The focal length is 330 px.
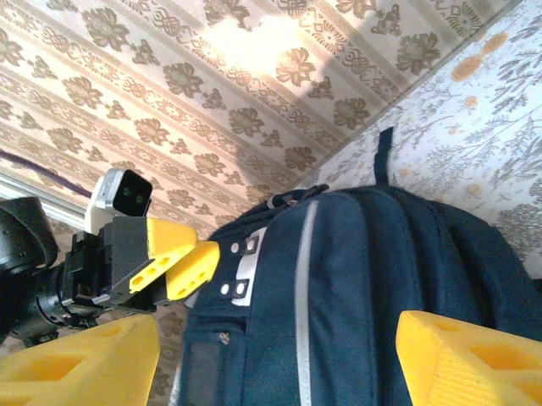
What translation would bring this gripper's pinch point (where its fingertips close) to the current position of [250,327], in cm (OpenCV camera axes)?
(-2.7, 10.3, 27.1)

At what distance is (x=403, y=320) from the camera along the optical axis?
0.294 ft

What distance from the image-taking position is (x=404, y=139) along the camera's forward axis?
1.578ft

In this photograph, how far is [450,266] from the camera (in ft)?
0.817

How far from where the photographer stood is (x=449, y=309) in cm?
23.8

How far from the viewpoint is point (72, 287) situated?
0.237m

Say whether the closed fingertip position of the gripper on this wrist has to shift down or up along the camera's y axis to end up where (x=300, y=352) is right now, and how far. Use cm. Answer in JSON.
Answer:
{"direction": "down", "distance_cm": 8.9}

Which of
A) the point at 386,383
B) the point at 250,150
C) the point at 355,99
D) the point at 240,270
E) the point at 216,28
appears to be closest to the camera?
the point at 386,383

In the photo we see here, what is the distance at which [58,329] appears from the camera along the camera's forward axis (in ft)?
0.939

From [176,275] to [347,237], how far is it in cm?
15.6

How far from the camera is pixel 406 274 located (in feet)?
0.860

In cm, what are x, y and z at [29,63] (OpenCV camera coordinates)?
(-43.0, -24.6, 57.6)

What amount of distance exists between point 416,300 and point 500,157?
20.3 cm

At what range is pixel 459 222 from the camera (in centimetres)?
27.9

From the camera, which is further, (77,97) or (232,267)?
(77,97)

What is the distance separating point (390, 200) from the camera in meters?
0.312

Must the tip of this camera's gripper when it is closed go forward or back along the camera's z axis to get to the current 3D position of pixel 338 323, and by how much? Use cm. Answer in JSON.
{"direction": "forward", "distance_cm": 17.8}

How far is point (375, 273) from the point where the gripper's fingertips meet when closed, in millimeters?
198

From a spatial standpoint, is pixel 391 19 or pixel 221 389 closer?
pixel 221 389

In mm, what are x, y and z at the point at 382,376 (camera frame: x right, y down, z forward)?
(77, 123, 231)

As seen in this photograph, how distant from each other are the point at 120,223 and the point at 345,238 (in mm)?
191

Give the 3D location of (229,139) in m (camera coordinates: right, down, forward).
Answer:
(-0.089, -0.128, 0.666)

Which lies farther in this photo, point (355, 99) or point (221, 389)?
point (355, 99)

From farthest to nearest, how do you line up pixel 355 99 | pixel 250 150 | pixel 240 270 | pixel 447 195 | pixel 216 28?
pixel 250 150
pixel 355 99
pixel 216 28
pixel 240 270
pixel 447 195

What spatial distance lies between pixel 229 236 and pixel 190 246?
284 mm

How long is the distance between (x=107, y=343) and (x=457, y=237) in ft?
0.880

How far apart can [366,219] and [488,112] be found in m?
0.221
